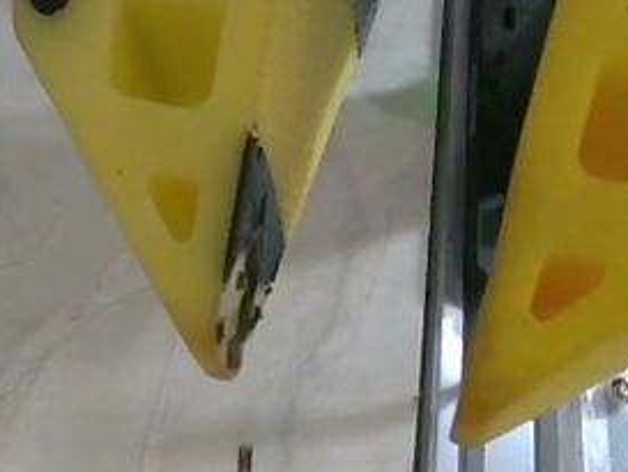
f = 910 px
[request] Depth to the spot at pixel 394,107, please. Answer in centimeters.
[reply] 41.1cm
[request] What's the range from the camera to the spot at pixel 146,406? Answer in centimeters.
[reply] 29.7cm
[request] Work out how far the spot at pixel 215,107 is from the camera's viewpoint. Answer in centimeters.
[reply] 8.3cm
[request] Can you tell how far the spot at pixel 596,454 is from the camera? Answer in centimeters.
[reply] 34.1cm
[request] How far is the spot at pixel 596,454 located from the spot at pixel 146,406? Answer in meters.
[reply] 0.170m
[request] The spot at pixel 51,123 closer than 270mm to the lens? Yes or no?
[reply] no
